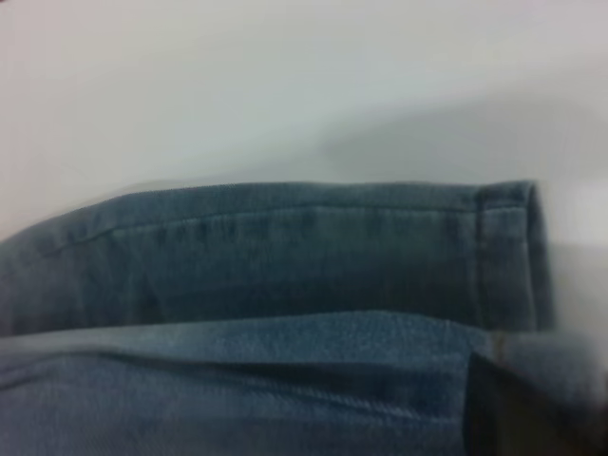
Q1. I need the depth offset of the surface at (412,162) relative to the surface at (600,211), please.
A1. 37 mm.

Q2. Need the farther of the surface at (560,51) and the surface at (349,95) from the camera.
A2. The surface at (349,95).

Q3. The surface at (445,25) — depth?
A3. 215 mm.

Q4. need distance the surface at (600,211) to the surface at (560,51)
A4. 54 mm.

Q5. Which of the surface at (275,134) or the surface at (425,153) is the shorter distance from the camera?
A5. The surface at (425,153).

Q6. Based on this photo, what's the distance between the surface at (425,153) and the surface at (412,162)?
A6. 6 mm.

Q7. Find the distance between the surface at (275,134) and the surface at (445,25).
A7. 85 mm.

